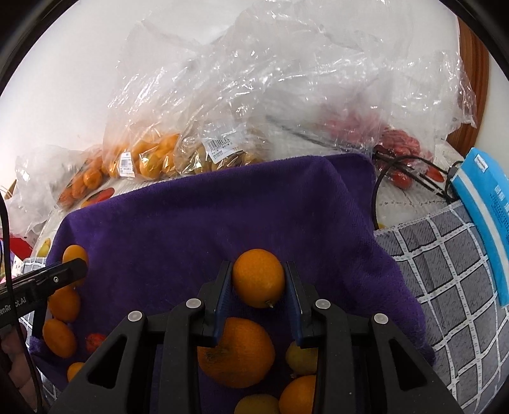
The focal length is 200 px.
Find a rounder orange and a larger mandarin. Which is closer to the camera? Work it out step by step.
Rounder orange: pixel (258, 278), depth: about 10.0 cm
Larger mandarin: pixel (237, 352), depth: about 7.5 cm
Compare the depths: 7.5 < 10.0
Closer: larger mandarin
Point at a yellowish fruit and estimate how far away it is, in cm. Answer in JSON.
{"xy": [301, 356], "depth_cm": 7.6}
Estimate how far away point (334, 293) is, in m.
0.112
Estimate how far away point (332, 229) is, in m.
0.127
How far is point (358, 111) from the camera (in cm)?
14.6
